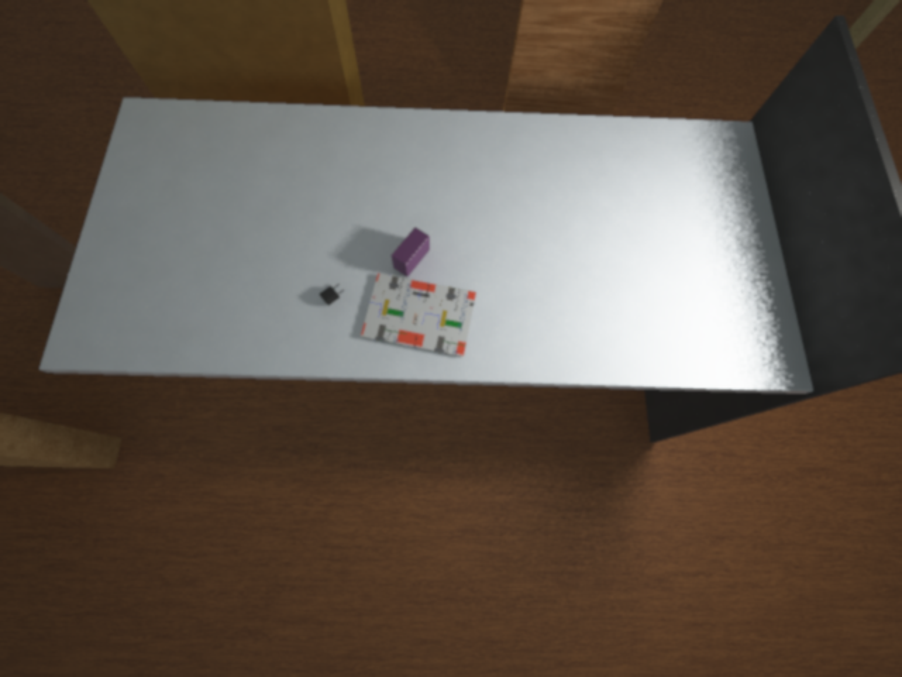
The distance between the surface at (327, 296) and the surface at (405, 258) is 20.2 centimeters.
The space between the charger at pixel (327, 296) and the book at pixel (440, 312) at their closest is 6.6 centimeters.
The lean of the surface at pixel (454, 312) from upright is 90 deg.
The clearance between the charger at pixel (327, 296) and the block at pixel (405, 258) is 13.0 centimeters.
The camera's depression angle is 71 deg.
